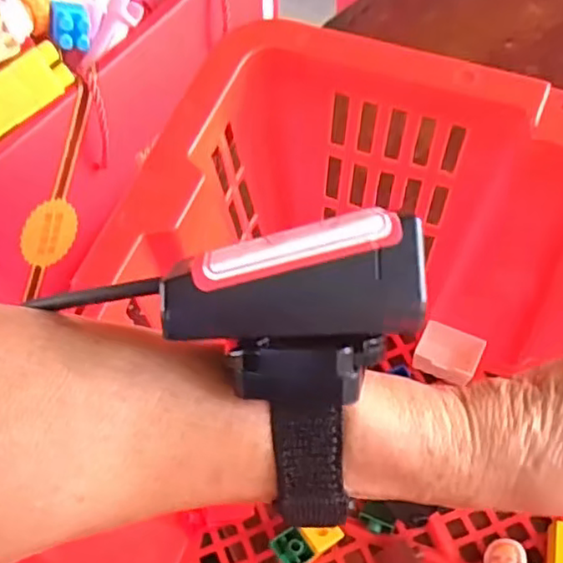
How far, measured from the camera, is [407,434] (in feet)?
0.611

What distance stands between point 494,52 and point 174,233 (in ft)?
1.256

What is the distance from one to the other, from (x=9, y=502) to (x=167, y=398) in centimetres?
5.0

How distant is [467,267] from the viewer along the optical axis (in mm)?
367

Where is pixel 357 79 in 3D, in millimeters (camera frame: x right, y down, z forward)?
(35, -88, 321)

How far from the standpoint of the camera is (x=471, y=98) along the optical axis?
304mm

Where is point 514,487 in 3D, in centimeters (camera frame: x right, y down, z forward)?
(7.0, 6.3, 18.7)

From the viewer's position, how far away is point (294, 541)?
31.9 cm

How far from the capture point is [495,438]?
0.188 meters

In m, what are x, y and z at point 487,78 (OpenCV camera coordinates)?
(0.088, -0.083, 0.302)

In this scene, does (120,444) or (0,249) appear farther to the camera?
(0,249)

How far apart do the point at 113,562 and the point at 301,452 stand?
0.683 ft

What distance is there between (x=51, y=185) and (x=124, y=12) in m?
0.127

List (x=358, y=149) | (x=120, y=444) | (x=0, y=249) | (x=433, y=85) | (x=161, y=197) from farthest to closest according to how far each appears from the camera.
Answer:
(x=0, y=249) > (x=358, y=149) > (x=433, y=85) > (x=161, y=197) > (x=120, y=444)

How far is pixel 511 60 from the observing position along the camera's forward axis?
54.8 cm

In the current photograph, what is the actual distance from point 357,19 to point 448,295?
286 millimetres

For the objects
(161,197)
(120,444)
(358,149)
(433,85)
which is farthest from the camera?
(358,149)

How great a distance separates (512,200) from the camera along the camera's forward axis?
0.318 metres

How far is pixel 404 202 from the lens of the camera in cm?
35.3

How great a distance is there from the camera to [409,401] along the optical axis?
0.193m

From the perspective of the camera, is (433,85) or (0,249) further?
(0,249)

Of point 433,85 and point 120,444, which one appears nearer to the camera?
point 120,444

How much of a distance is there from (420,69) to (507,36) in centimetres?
29.5
